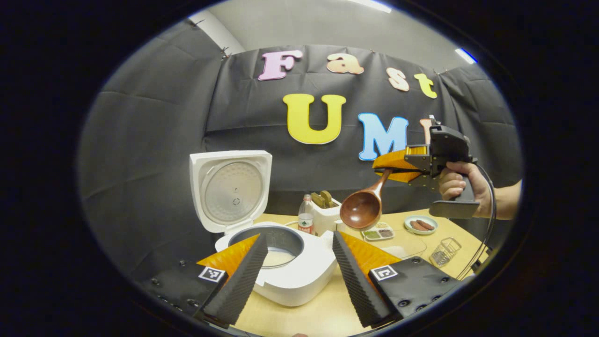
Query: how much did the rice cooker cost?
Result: can't tell from the photo
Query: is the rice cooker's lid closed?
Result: no, the lid is standing open.
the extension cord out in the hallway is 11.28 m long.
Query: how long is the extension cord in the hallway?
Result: it's 11.28 m long.
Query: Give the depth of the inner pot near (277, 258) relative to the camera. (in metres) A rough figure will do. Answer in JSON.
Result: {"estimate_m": 0.45}
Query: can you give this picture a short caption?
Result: a gripper reaches toward an open white rice cooker while a hand-held gripper holds a brown ladle nearby.
